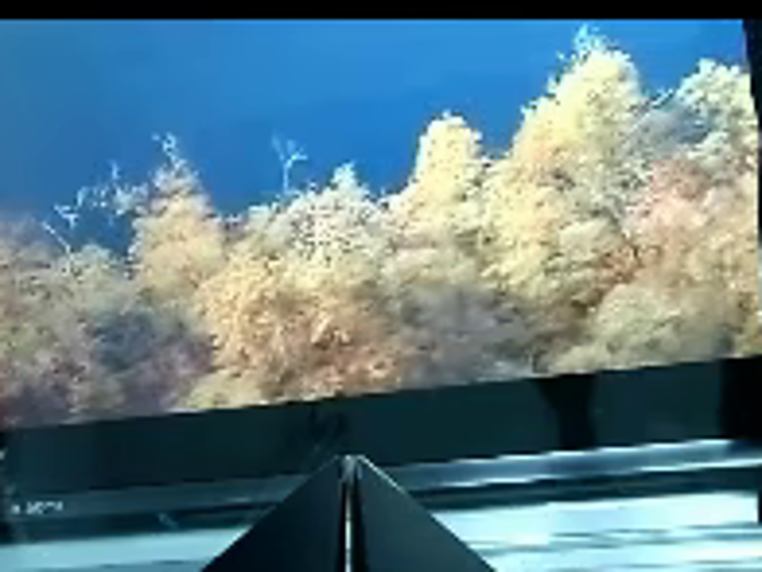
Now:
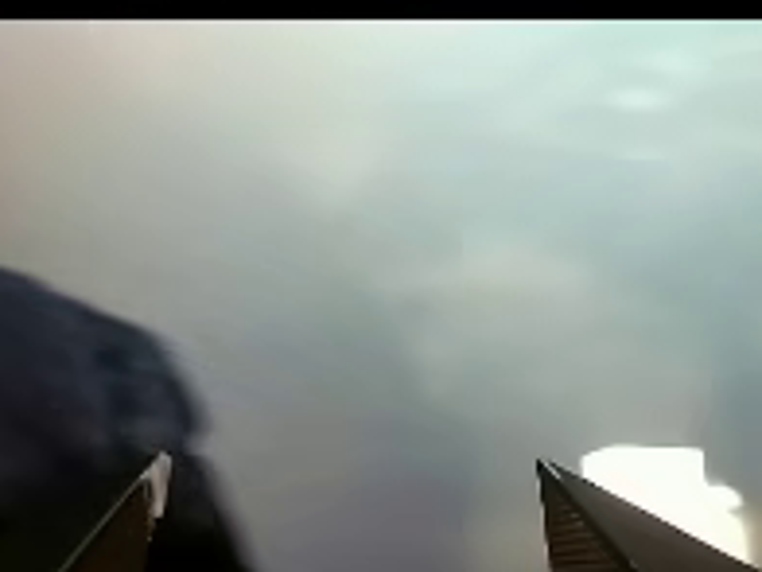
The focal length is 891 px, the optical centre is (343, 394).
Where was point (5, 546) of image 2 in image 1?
on the gripper
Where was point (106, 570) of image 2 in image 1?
on the gripper
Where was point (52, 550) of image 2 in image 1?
on the gripper
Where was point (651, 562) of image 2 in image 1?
on the gripper
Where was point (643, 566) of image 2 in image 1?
on the gripper
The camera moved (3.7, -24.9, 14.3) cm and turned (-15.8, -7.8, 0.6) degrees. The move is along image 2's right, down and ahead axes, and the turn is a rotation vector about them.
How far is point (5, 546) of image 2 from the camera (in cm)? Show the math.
Same point in image 1: it moves with the camera, so can't triangulate
Depth by eye ≈ 11.8 cm
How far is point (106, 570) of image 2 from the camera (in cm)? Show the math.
Same point in image 1: it moves with the camera, so can't triangulate
Depth by eye ≈ 13.9 cm
